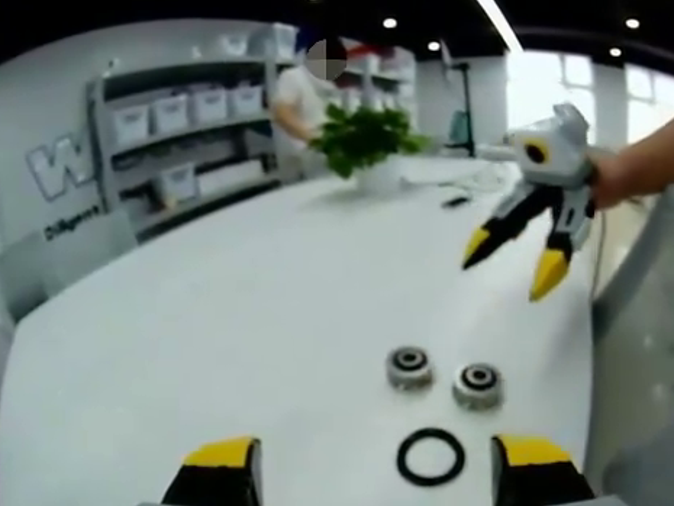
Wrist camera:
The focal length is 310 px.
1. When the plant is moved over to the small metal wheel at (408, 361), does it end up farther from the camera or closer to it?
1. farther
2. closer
2
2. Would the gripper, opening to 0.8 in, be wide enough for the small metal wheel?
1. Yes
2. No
2
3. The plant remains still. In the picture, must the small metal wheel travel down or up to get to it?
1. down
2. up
2
